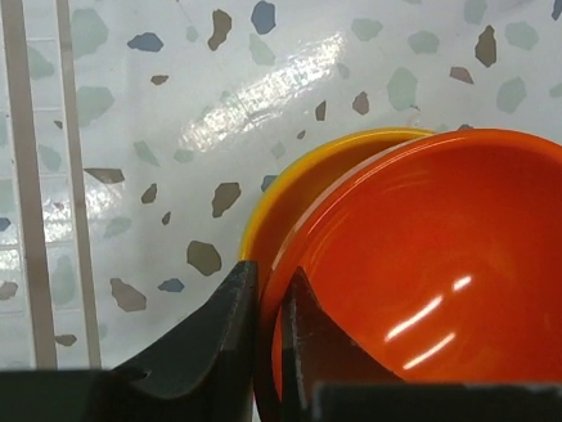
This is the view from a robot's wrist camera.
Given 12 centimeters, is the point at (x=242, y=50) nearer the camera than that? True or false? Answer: false
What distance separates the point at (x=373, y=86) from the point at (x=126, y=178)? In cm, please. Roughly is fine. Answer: 13 centimeters
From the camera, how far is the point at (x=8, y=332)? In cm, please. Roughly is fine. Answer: 24 centimeters
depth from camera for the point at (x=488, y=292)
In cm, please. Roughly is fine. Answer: 16 centimeters
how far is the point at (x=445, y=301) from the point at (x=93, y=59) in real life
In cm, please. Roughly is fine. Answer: 19 centimeters
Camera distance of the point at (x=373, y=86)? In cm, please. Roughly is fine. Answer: 24 centimeters
